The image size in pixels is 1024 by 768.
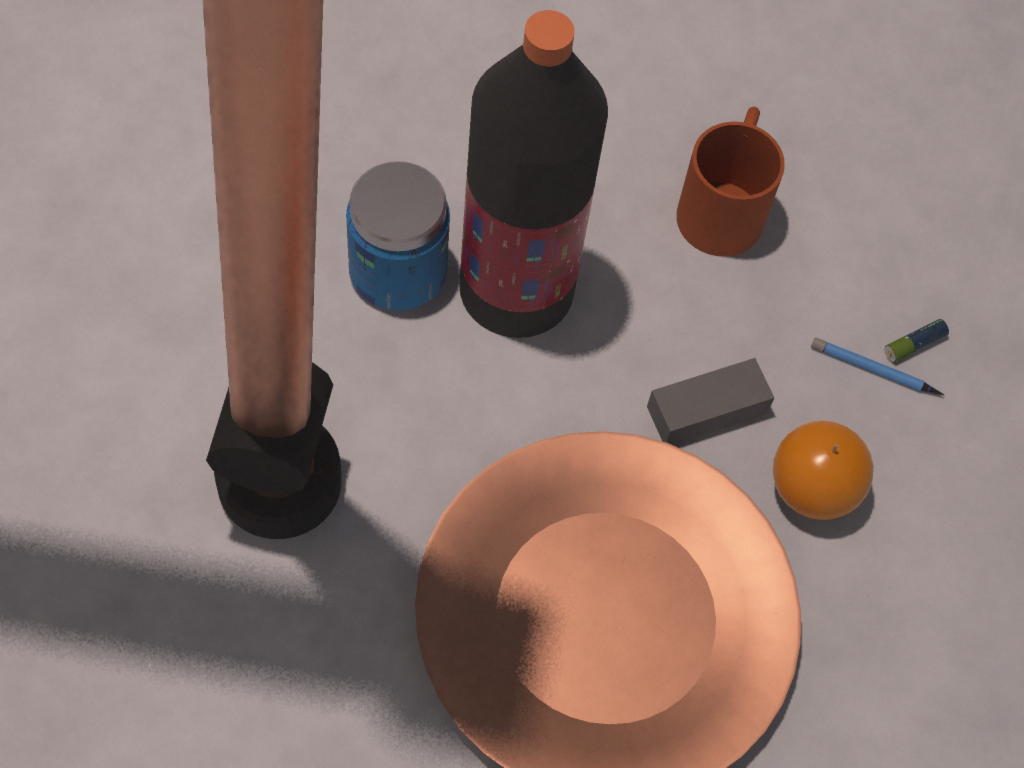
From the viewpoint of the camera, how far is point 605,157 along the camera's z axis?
1360mm

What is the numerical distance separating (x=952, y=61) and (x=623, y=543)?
20.64 inches

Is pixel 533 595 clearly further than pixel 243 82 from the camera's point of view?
Yes

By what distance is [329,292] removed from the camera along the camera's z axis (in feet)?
4.233

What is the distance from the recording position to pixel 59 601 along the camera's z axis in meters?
1.170

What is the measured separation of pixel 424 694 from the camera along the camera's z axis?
1.156 m

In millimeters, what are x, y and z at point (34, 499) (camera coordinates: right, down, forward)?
(-336, 81, 1202)

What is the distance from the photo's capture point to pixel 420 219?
120.6 centimetres

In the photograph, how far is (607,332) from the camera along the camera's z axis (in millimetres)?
1289

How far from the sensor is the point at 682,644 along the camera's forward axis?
1179 millimetres

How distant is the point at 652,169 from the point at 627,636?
1.278 feet

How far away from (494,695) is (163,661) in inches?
8.87

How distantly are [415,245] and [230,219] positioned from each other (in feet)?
1.171

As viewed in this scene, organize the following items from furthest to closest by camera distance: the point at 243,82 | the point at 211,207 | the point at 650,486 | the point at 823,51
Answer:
the point at 823,51 → the point at 211,207 → the point at 650,486 → the point at 243,82

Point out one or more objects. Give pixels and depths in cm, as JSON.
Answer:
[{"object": "mug", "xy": [733, 172], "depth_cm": 133.7}, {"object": "pen", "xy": [873, 366], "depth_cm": 128.1}]

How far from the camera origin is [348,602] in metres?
1.182

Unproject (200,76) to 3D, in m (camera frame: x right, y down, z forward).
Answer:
(-0.250, -0.247, 1.371)

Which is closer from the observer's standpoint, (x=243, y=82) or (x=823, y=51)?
(x=243, y=82)
